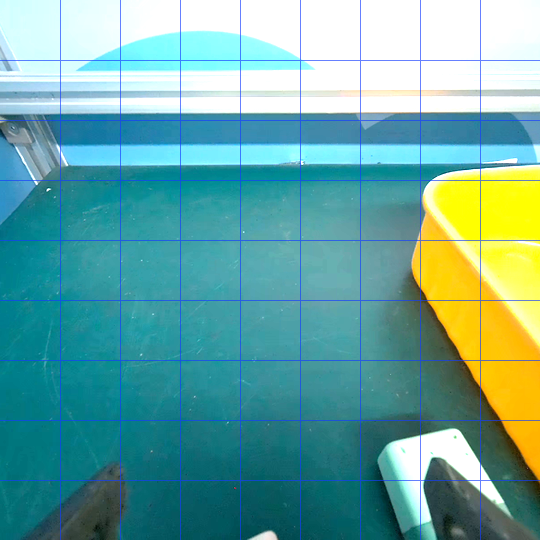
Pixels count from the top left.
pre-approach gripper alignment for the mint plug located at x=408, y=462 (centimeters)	right by 6.3, down by 4.5
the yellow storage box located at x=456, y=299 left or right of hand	right
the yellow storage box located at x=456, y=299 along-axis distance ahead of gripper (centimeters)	11.0
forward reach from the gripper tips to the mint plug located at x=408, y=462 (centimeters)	2.9
